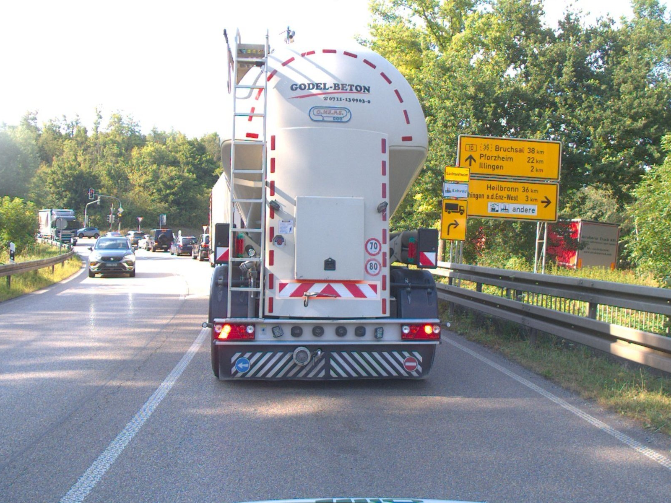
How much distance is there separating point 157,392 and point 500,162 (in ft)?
42.7

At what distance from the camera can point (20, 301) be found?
1744 centimetres

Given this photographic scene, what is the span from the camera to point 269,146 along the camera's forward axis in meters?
7.40

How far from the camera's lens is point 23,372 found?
7.84 meters

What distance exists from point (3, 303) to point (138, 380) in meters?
11.1

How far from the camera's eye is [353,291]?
7.15 m

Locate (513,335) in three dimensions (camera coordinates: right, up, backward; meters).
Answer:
(2.85, -1.28, -10.90)

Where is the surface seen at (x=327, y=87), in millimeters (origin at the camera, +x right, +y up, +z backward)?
(-87, 1711, -7409)

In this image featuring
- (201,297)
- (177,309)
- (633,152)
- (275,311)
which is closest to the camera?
(275,311)

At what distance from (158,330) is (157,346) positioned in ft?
6.18

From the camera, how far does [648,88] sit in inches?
909

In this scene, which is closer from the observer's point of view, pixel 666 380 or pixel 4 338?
pixel 666 380

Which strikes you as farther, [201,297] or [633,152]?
[633,152]

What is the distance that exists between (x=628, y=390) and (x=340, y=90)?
433 cm

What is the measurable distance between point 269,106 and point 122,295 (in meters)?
13.3

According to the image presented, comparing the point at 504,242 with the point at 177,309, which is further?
the point at 504,242

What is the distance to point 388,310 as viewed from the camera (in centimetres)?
722

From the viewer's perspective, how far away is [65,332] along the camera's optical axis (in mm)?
11405

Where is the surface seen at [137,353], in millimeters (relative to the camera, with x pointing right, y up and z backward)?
(-2669, -1321, -9145)

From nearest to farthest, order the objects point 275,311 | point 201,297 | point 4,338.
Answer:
1. point 275,311
2. point 4,338
3. point 201,297

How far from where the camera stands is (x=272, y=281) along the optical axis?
7.20 m

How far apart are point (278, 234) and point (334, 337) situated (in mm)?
1214

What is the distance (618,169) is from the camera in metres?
23.1
